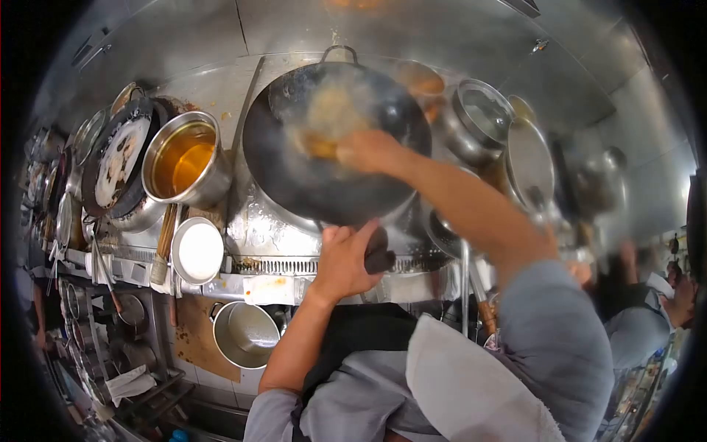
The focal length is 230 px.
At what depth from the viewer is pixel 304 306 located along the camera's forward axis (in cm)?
37.4

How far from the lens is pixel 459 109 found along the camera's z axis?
67.3cm

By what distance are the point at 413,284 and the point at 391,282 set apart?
2.44 inches

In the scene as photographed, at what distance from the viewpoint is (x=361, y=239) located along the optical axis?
0.364 metres

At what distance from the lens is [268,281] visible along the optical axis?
54.5 cm

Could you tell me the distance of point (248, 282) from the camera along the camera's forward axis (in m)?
0.533

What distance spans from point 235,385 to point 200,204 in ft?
4.321

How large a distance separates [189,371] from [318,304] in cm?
160.9

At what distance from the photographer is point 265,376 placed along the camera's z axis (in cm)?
30.5

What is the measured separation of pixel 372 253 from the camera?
36.9 cm

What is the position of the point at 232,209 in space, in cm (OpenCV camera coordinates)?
(-38.5, -5.1, 61.3)

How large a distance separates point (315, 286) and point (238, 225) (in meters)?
0.386

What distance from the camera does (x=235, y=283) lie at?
0.531 metres

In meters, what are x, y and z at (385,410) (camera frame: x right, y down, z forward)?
(0.025, 0.174, 0.162)

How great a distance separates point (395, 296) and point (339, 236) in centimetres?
29.0

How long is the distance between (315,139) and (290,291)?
0.396 meters

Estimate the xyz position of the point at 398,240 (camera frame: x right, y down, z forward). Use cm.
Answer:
(11.8, 4.3, 67.6)

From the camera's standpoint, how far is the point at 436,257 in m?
0.677
